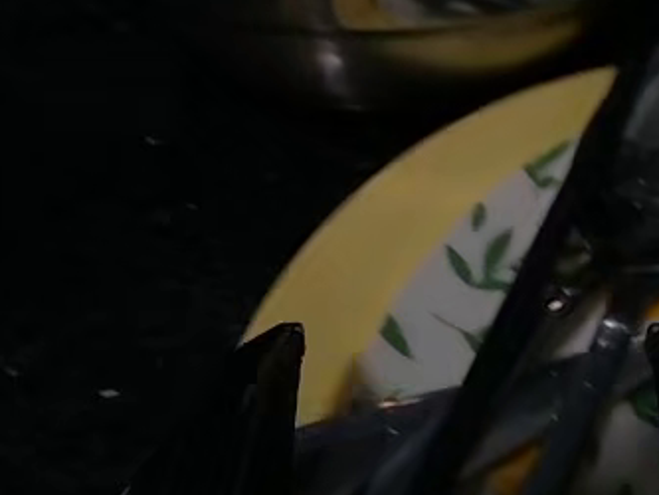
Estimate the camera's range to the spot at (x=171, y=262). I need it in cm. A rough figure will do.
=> 18
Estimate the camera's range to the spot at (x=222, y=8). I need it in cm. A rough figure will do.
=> 17
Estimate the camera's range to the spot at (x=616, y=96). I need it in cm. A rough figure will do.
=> 16
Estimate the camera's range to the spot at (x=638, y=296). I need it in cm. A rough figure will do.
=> 14
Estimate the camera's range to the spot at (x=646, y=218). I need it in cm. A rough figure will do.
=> 14
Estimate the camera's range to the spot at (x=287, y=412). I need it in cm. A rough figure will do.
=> 10
